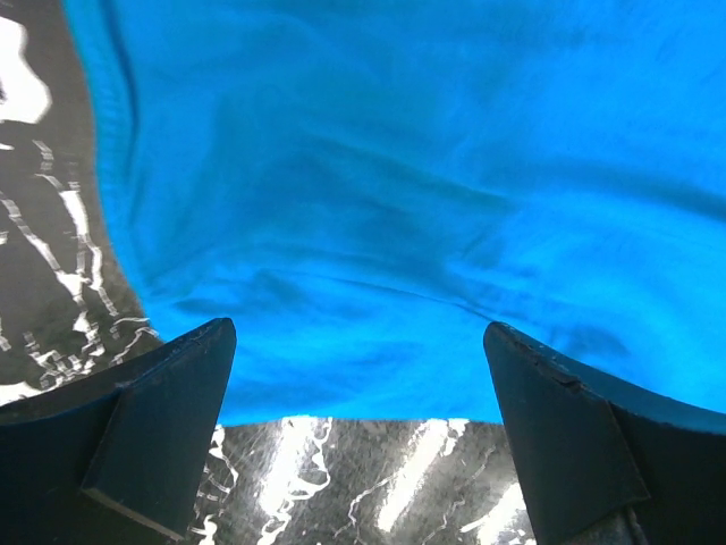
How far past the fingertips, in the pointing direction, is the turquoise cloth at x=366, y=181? approximately 4.7 cm
